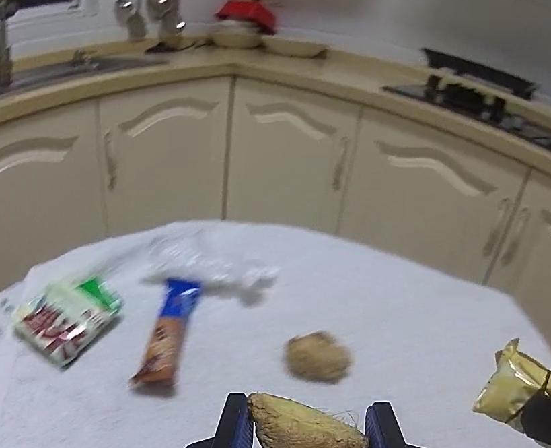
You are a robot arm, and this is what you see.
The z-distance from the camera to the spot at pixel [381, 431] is 0.097 meters.
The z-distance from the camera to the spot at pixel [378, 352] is 0.312 meters.
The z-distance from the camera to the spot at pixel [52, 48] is 1.227 meters.
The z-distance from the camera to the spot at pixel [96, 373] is 0.268 meters.
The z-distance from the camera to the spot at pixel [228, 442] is 0.091 meters.
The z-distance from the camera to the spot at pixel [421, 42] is 1.366 meters.
